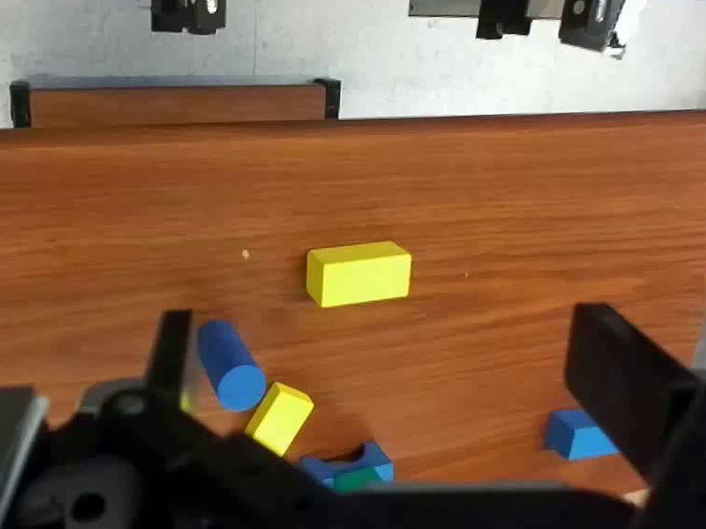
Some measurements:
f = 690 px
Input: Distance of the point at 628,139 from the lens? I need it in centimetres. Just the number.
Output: 51.6
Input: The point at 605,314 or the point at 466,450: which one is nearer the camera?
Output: point at 605,314
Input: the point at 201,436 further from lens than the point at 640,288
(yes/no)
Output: No
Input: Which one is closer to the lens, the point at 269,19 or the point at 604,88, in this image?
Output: point at 269,19
